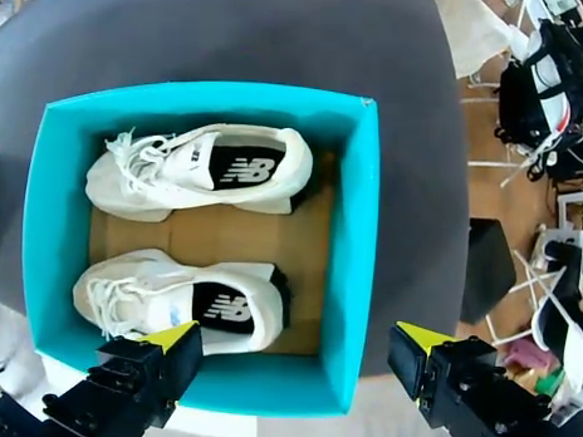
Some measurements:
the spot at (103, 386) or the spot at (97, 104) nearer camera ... the spot at (103, 386)
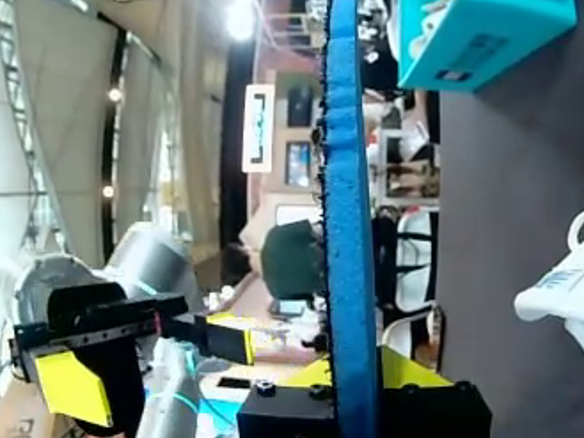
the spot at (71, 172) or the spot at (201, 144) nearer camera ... the spot at (71, 172)
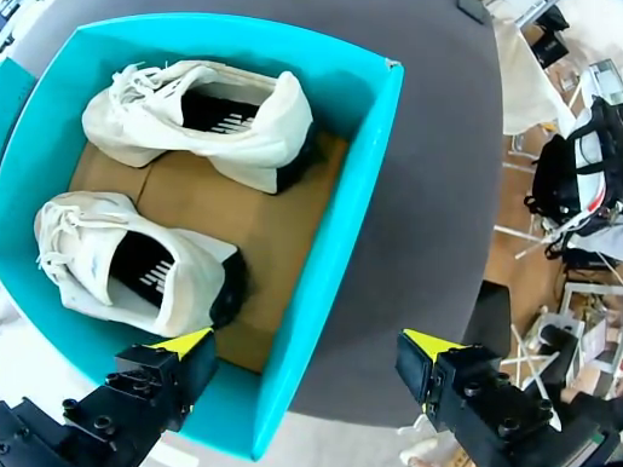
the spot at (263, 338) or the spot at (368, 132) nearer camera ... the spot at (368, 132)
